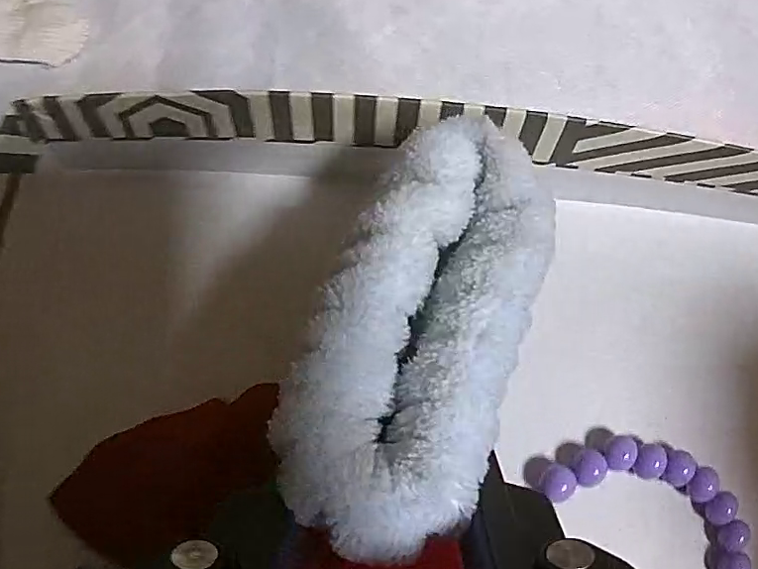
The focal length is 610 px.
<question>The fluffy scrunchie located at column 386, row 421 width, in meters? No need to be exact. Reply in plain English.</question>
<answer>Around 0.03 metres, I'd say.</answer>
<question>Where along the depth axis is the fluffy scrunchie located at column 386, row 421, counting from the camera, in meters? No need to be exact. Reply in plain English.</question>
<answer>0.09 metres.</answer>
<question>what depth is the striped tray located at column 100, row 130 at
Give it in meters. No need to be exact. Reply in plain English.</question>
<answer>Looks like 0.14 metres.</answer>
